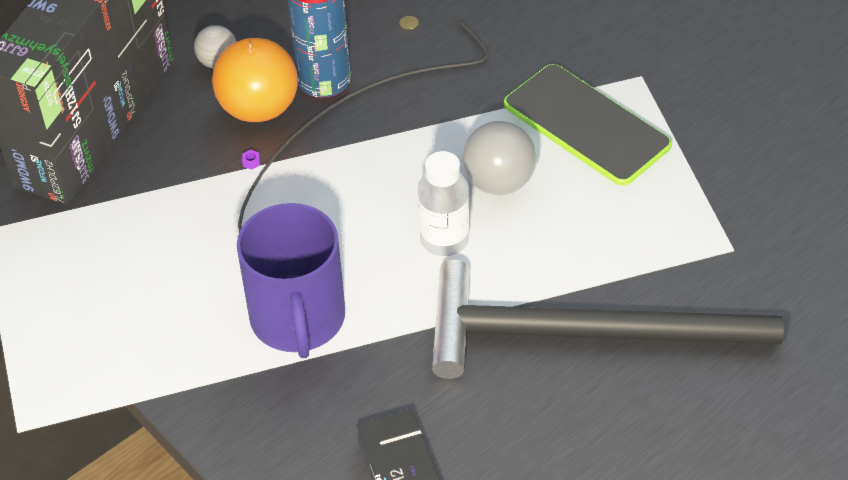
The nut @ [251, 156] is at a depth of 5.4 feet.
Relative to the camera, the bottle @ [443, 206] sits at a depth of 5.0 feet.
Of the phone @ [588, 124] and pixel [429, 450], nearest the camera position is pixel [429, 450].
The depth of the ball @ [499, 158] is 5.1 feet.
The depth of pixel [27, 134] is 5.1 feet.
